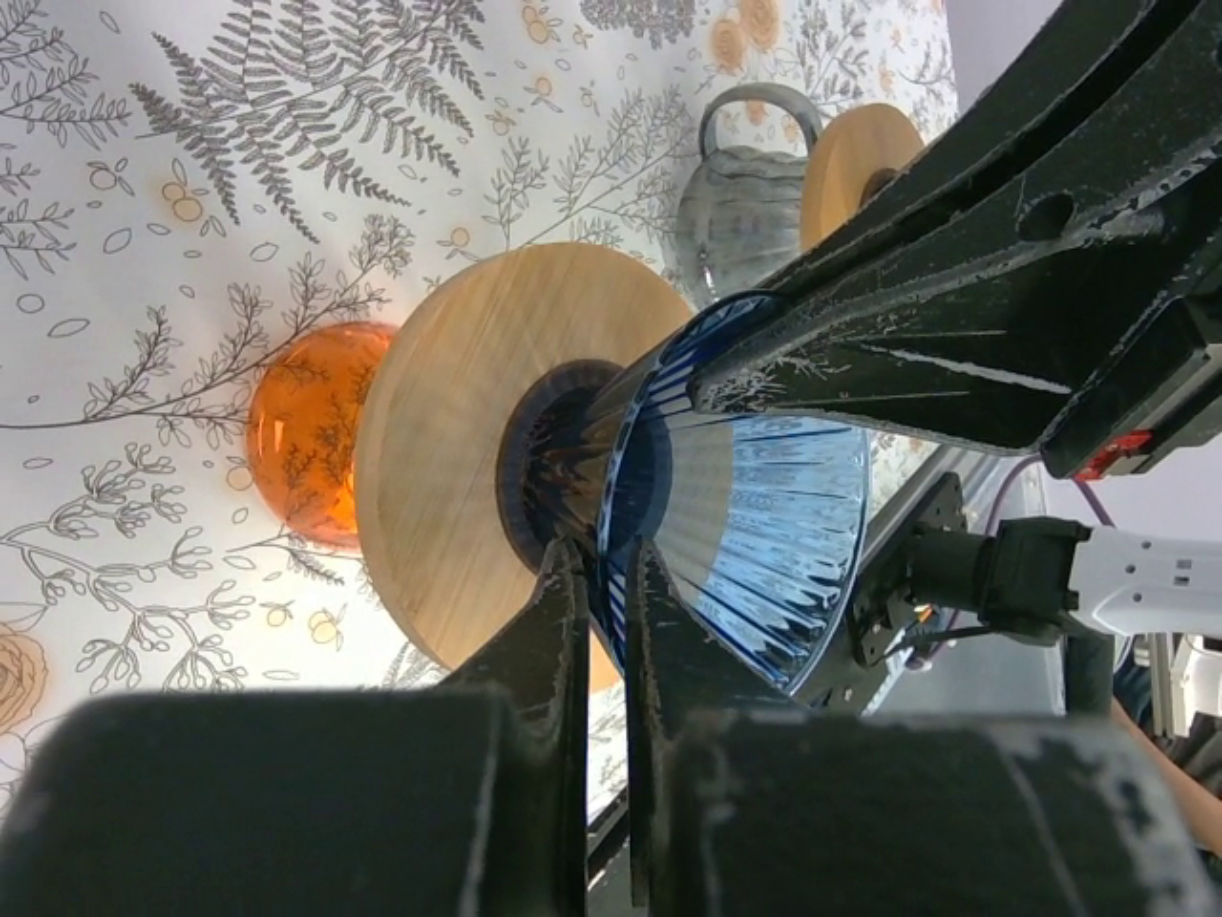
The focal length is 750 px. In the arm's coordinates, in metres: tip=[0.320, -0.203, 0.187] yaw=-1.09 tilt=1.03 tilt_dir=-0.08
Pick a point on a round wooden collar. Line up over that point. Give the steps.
Round wooden collar: at (531, 310)
Where the gripper would land: (503, 537)
Offset right in the picture ≈ 0.008 m
Offset up in the picture ≈ 0.054 m
Picture right, in the arm's axes = (cos(yaw), sin(yaw)) = (cos(-1.09), sin(-1.09)) = (0.462, -0.887)
Picture up, in the arm's axes = (-sin(yaw), cos(yaw)) = (0.887, 0.462)
Move = offset right * picture right + offset up * picture up = 0.008 * (0.462, -0.887) + 0.054 * (0.887, 0.462) = (0.052, 0.018) m
New position = tip + move = (0.320, -0.203) + (0.052, 0.018) = (0.372, -0.185) m
Distance to move = sqrt(0.052^2 + 0.018^2) = 0.055 m
Lined up already (within 0.02 m)? 0.055 >= 0.02, so no
